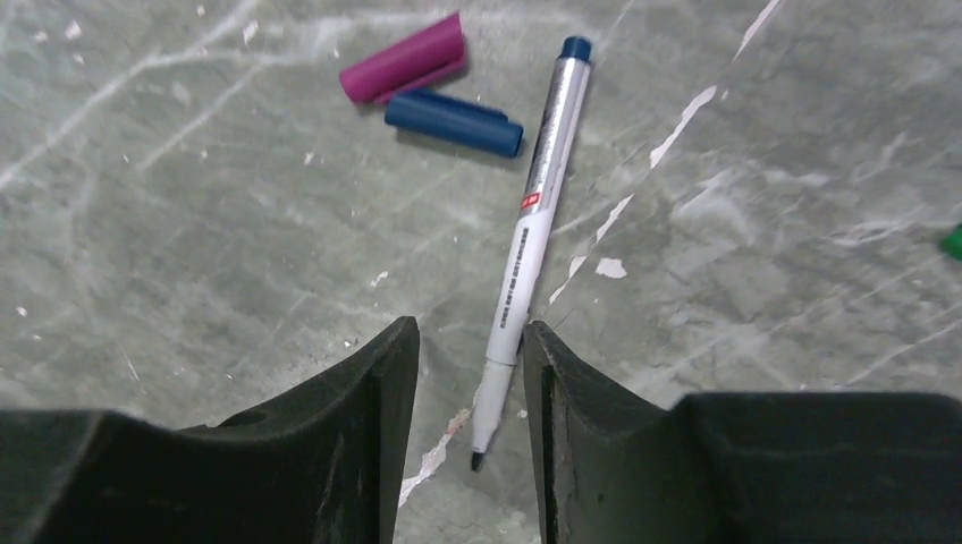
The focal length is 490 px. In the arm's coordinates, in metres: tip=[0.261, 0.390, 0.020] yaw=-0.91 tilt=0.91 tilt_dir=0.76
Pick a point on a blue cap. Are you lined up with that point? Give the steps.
Blue cap: pixel (425, 112)
Going straight down, the gripper lands at: (475, 329)
Offset right in the picture ≈ -0.014 m
Offset up in the picture ≈ 0.067 m
Picture right, in the arm's axes = (cos(yaw), sin(yaw)) = (cos(-0.91), sin(-0.91)) = (0.614, -0.790)
Picture up, in the arm's axes = (-sin(yaw), cos(yaw)) = (0.790, 0.614)
Move = offset right * picture right + offset up * picture up = -0.014 * (0.614, -0.790) + 0.067 * (0.790, 0.614) = (0.044, 0.052) m
New position = tip + move = (0.261, 0.390) + (0.044, 0.052) = (0.305, 0.442) m
Distance to move = sqrt(0.044^2 + 0.052^2) = 0.068 m
Lined up (within 0.02 m)? 0.068 >= 0.02, so no
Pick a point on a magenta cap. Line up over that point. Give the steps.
Magenta cap: pixel (425, 57)
Going straight down, the gripper lands at: (475, 329)
Offset right in the picture ≈ -0.014 m
Offset up in the picture ≈ 0.084 m
Picture right, in the arm's axes = (cos(yaw), sin(yaw)) = (cos(-0.91), sin(-0.91)) = (0.614, -0.790)
Picture up, in the arm's axes = (-sin(yaw), cos(yaw)) = (0.790, 0.614)
Move = offset right * picture right + offset up * picture up = -0.014 * (0.614, -0.790) + 0.084 * (0.790, 0.614) = (0.058, 0.063) m
New position = tip + move = (0.261, 0.390) + (0.058, 0.063) = (0.319, 0.453) m
Distance to move = sqrt(0.058^2 + 0.063^2) = 0.086 m
Lined up before moving (within 0.02 m)? 0.086 >= 0.02, so no
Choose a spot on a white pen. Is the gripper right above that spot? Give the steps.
White pen: pixel (572, 68)
Going straight down, the gripper lands at: (475, 329)
Offset right in the picture ≈ 0.031 m
Offset up in the picture ≈ 0.079 m
Picture right, in the arm's axes = (cos(yaw), sin(yaw)) = (cos(-0.91), sin(-0.91)) = (0.614, -0.790)
Picture up, in the arm's axes = (-sin(yaw), cos(yaw)) = (0.790, 0.614)
Move = offset right * picture right + offset up * picture up = 0.031 * (0.614, -0.790) + 0.079 * (0.790, 0.614) = (0.081, 0.024) m
New position = tip + move = (0.261, 0.390) + (0.081, 0.024) = (0.342, 0.414) m
Distance to move = sqrt(0.081^2 + 0.024^2) = 0.084 m
Lined up (within 0.02 m)? 0.084 >= 0.02, so no
